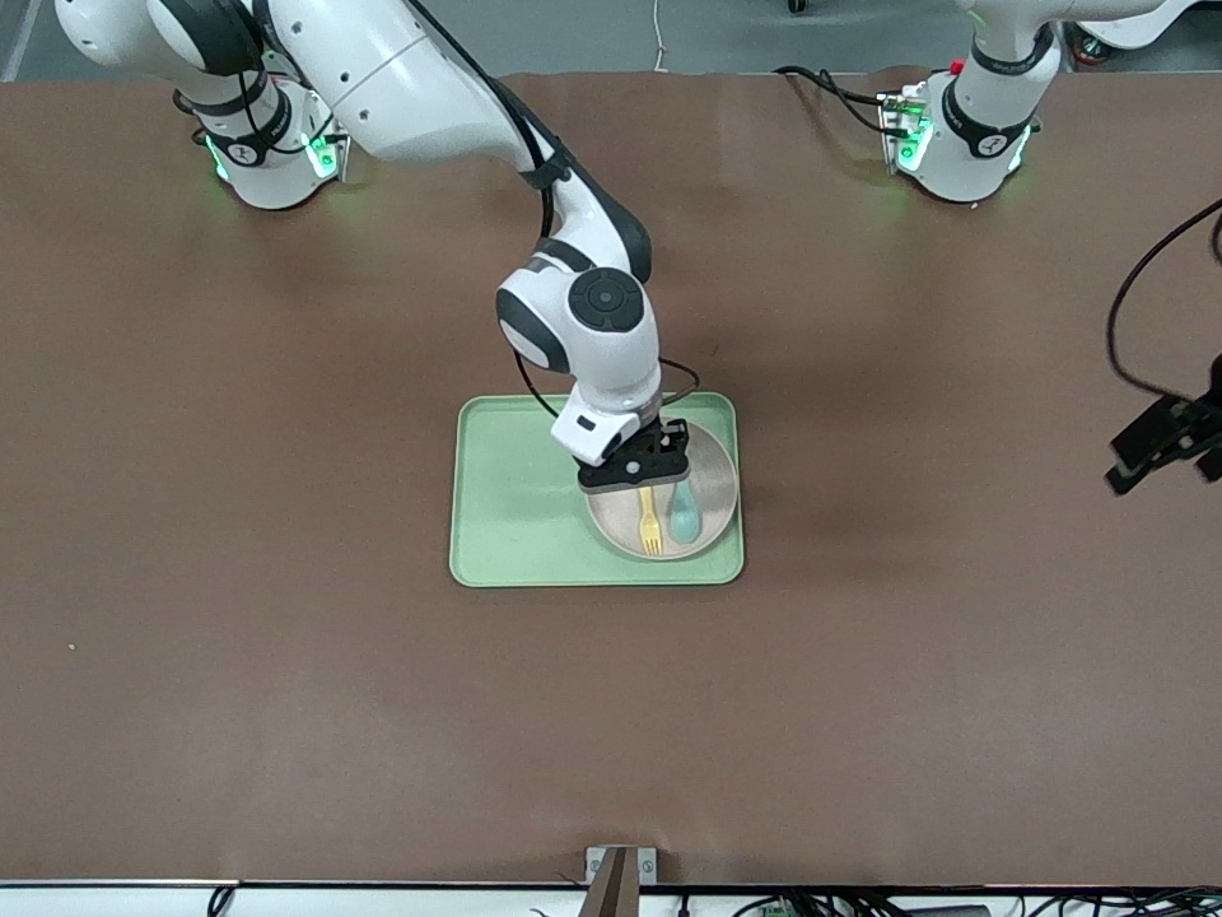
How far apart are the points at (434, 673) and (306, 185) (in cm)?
77.8
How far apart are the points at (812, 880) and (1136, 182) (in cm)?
112.9
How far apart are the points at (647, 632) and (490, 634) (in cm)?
19.9
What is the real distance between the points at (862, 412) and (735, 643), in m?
0.37
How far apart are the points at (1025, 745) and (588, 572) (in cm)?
56.8
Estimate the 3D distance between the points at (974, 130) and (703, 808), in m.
0.97
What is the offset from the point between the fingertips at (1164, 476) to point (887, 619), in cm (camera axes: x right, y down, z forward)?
-11.0, 18.9, 36.4
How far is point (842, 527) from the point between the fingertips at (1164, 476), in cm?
44.6
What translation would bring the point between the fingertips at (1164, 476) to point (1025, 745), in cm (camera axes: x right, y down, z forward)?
3.6, 32.9, 30.8
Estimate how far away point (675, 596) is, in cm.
109.1
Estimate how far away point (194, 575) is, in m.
1.10
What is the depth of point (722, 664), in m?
1.05
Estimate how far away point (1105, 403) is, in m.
1.16
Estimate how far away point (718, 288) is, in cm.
124.3
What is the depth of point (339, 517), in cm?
112.5
